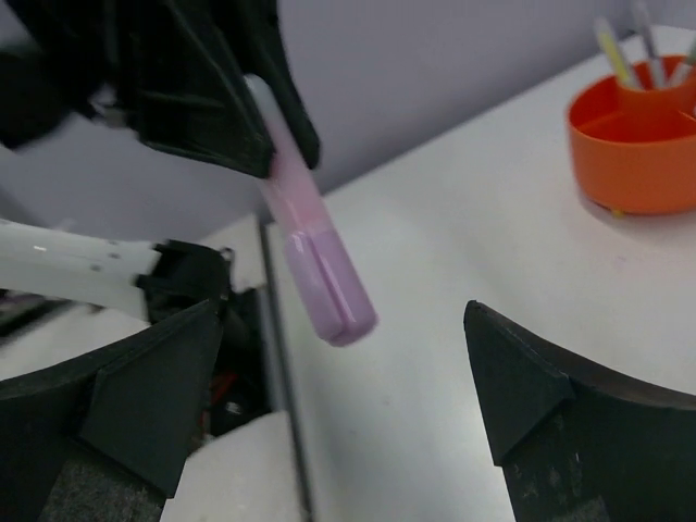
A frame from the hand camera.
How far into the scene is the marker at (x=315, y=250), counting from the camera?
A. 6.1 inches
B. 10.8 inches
A

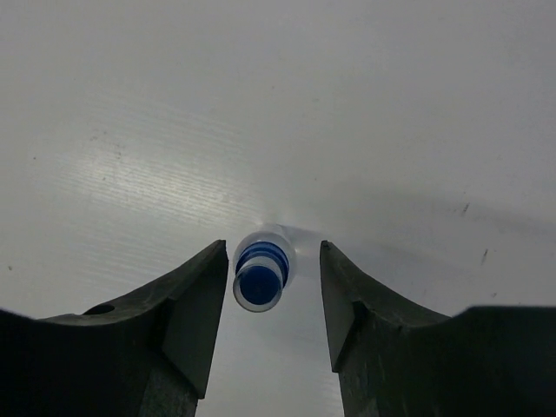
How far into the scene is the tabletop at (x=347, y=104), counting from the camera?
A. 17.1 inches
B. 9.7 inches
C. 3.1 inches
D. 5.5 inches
B

